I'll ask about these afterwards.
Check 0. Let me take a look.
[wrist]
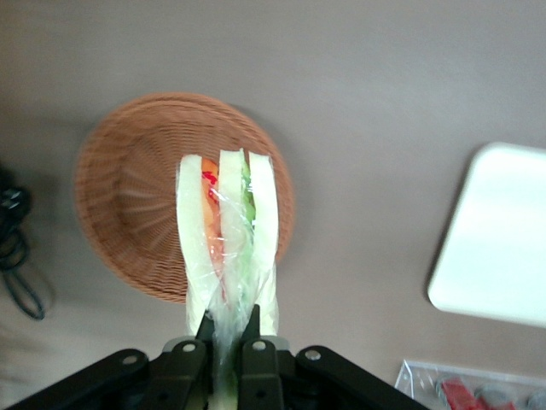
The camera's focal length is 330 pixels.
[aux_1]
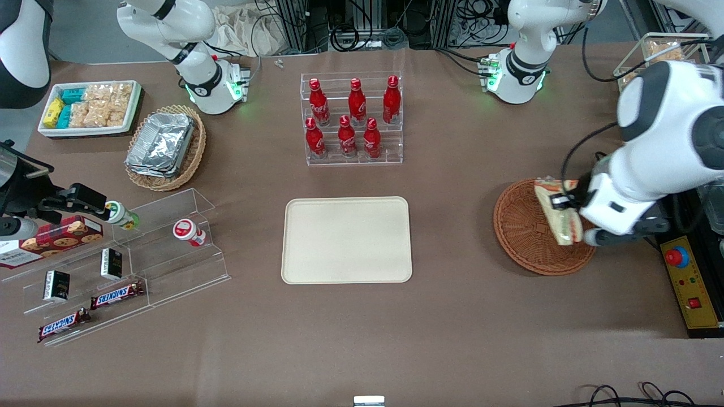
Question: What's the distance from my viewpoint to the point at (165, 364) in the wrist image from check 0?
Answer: 0.104m from the camera.

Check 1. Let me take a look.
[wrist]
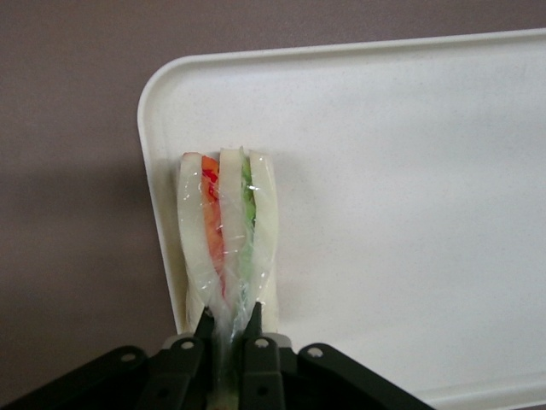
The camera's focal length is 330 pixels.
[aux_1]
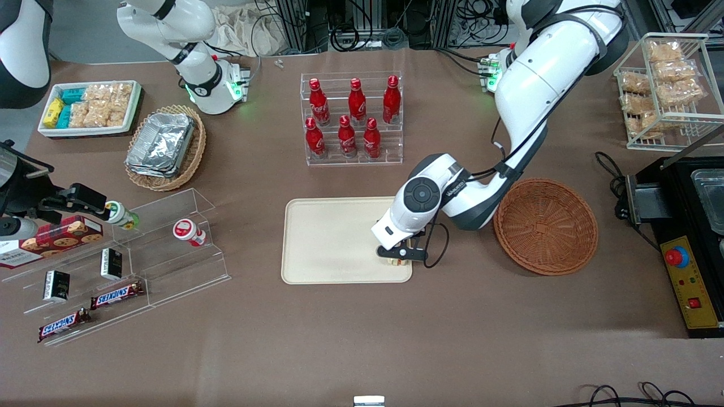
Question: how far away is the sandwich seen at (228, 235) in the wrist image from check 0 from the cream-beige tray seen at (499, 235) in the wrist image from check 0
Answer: I'd say 0.507m.

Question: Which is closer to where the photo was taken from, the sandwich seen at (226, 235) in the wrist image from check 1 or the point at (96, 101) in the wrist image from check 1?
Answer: The sandwich seen at (226, 235) in the wrist image from check 1 is closer to the camera.

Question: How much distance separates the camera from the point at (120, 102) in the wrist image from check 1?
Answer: It's 0.187m away.

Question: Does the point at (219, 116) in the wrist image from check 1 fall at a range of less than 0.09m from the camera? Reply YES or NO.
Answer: NO

